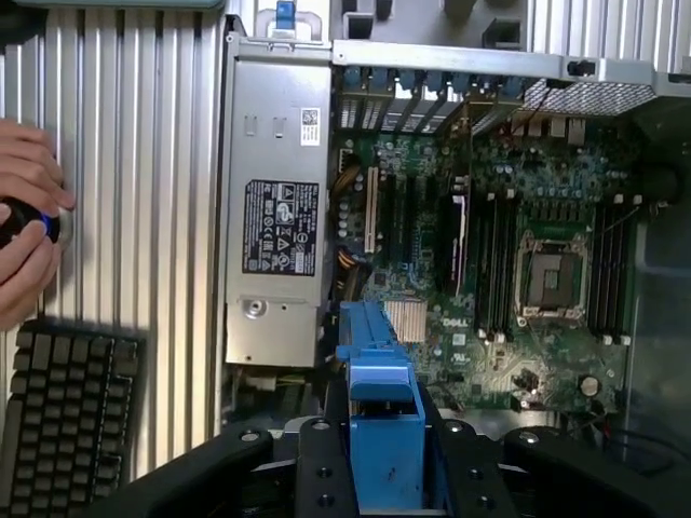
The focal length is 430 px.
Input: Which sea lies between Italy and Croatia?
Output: The Adriatic Sea lies between Italy and Croatia.
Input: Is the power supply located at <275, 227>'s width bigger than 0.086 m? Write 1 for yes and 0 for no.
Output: 0
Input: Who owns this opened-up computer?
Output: I can't tell who owns the computer from a photo.
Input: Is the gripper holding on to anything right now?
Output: No, the gripper doesn't appear to be holding anything.
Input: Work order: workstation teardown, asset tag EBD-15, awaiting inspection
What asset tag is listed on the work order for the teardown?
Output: The asset tag listed is EBD-15.
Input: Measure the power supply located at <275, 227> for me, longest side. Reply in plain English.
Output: Roughly 0.216 m at its longest.
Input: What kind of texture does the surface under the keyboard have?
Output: Parallel ridges and grooves
